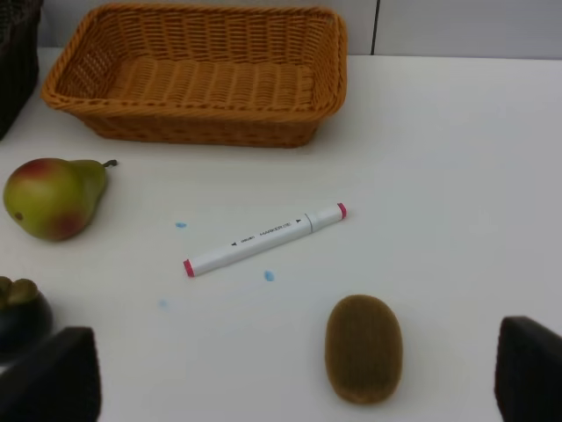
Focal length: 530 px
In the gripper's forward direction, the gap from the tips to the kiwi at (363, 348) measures 197 mm.
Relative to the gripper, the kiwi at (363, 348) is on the right.
